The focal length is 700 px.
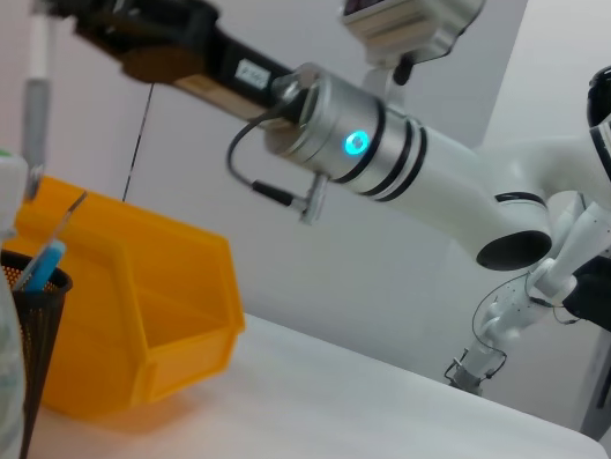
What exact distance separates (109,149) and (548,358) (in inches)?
66.21

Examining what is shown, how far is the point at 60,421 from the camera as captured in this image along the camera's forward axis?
431mm

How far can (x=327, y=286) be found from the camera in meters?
0.841

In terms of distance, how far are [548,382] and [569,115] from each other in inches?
31.07

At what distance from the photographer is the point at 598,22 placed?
2059 mm

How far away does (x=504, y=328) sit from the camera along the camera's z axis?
1.829m

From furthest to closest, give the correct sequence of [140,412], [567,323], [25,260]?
[567,323] > [140,412] > [25,260]

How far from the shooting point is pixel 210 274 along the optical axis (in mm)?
531

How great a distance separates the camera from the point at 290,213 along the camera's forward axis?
0.840 m

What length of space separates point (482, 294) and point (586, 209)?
1.647ft

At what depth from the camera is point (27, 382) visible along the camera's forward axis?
0.336m

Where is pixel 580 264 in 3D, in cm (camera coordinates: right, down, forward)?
(68.4, 8.7, 178.7)

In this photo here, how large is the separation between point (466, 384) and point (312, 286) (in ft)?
3.924

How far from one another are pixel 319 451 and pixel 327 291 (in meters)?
0.357

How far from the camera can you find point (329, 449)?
50.3 centimetres

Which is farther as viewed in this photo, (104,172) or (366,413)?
(104,172)

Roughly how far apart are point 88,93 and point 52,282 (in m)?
0.413

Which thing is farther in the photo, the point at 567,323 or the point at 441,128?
the point at 567,323

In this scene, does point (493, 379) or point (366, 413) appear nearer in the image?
point (366, 413)

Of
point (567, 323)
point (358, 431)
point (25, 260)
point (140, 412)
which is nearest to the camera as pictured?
point (25, 260)

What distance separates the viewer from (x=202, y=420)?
1.615 feet

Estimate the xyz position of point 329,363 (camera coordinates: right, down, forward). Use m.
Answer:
(0.025, 0.137, 0.717)

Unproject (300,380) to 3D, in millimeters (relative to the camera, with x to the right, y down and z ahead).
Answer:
(-4, 138, 637)
